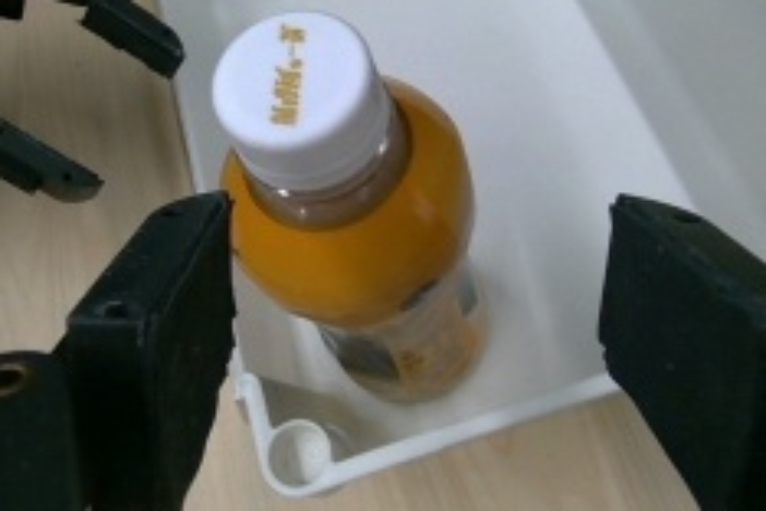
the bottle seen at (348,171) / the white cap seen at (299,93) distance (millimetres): 17
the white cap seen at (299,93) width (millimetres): 27
